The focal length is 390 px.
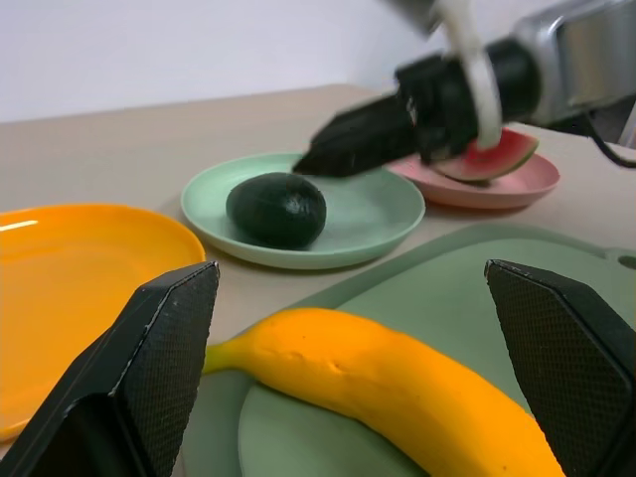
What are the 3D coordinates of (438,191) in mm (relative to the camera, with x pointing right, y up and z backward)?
(104, 43, -340)

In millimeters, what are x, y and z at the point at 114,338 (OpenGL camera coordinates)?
(-33, -16, -64)

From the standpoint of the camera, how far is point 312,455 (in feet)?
0.47

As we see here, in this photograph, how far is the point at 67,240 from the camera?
272 mm

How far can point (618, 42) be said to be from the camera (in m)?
0.20

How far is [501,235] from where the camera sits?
313 millimetres

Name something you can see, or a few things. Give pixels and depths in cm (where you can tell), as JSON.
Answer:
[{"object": "red watermelon slice", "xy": [493, 160]}, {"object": "pale mint green plate", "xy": [379, 215], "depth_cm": 31.7}, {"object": "dark green avocado", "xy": [276, 209], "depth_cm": 25.1}, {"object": "pink plate", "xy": [528, 184]}]

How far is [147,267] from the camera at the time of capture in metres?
0.25

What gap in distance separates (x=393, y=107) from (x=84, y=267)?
0.22 metres

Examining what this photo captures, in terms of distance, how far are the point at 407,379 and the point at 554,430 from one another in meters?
0.07

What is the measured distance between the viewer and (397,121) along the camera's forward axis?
22.0cm

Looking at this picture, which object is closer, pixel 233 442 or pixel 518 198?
pixel 233 442

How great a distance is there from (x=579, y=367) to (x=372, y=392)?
88 mm

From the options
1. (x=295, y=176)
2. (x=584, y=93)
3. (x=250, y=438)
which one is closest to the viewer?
(x=250, y=438)

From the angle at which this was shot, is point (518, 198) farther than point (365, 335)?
Yes

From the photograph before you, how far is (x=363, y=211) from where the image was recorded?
328 mm

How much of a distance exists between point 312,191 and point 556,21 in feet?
0.54

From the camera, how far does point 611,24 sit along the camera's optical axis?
7.54 inches
